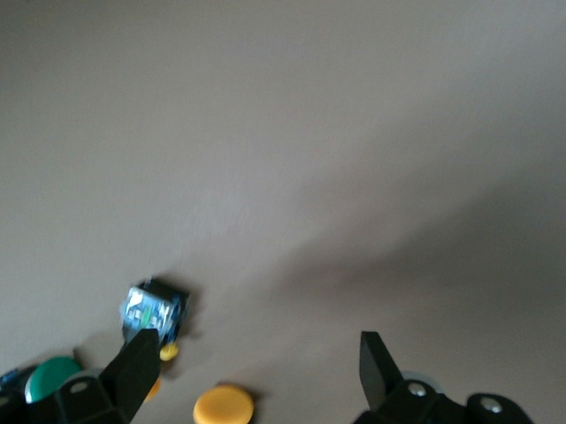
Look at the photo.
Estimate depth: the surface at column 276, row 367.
Approximately 24.2 centimetres.
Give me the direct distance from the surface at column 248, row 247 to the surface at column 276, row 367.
That's roughly 8.8 centimetres.
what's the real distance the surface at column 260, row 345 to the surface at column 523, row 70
My estimate is 24.1 centimetres.
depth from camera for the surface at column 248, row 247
About 23.7 centimetres.
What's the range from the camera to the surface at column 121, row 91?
24.1 centimetres.
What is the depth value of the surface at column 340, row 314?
23.0 centimetres.
